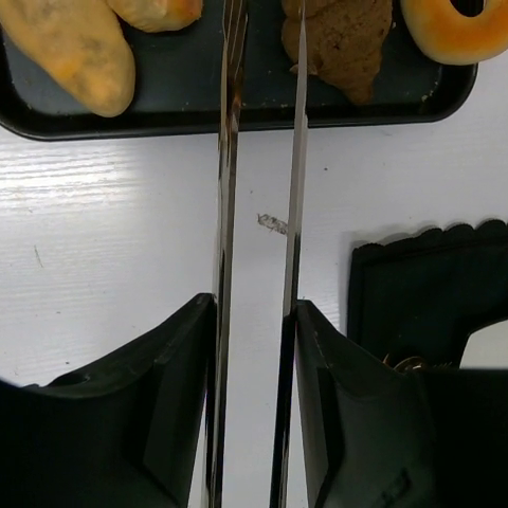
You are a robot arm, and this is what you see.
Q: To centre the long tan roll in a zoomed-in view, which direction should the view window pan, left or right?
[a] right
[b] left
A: [b] left
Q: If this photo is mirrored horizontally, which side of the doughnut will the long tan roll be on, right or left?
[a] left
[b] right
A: [b] right
